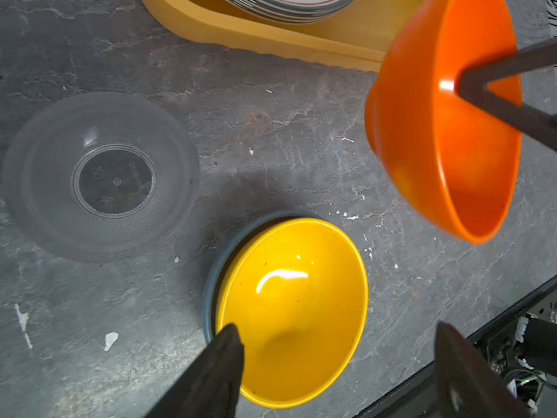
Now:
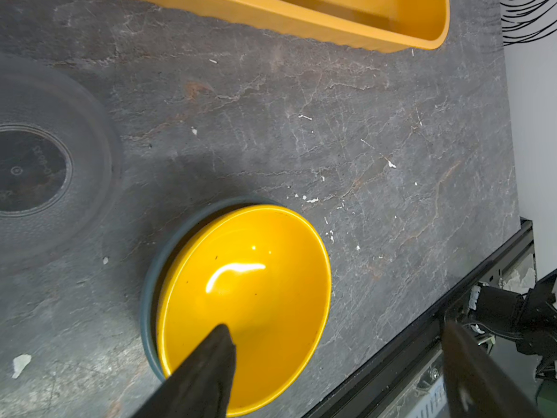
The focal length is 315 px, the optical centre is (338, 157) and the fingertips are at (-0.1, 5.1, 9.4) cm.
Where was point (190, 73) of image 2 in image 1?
[249, 102]
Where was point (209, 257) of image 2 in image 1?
[259, 262]
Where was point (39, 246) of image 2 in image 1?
[133, 241]
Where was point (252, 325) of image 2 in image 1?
[295, 329]
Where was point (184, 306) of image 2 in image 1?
[237, 305]
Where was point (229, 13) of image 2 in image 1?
[283, 51]
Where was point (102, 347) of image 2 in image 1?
[170, 334]
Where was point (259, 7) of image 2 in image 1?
[308, 46]
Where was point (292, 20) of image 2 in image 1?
[337, 55]
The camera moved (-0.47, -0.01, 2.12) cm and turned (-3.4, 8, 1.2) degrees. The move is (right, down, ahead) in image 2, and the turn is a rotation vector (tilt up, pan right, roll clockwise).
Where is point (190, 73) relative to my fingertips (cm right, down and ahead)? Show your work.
Match in image 1: (249, 102)
Lens distortion: small
Corrected for the turn = (249, 102) rotated by (3.4, -8, -1.2) degrees = (196, 82)
Shift in y = 82 − 73 = 9 px, too small to triangulate
Estimated depth ≈ 22.9 cm
Right of the camera ≈ -10.8 cm
Down from the camera ≈ -5.7 cm
From the fingertips = (right, down, depth) − fingertips = (-10.8, -5.7, 22.9) − (-0.1, 5.1, 9.4) = (-10.7, -10.8, 13.5) cm
Between the fingers? no
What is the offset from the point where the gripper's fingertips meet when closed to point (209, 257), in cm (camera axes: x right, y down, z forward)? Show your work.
Match in image 1: (259, 262)
Lens distortion: small
Corrected for the turn = (259, 262) rotated by (3.4, -8, -1.2) degrees = (214, 248)
Shift in y = 248 − 257 = -9 px, too small to triangulate
Estimated depth ≈ 21.5 cm
Right of the camera ≈ -8.8 cm
Down from the camera ≈ 6.3 cm
From the fingertips = (right, down, depth) − fingertips = (-8.8, 6.3, 21.5) − (-0.1, 5.1, 9.4) = (-8.7, 1.2, 12.1) cm
Between the fingers? no
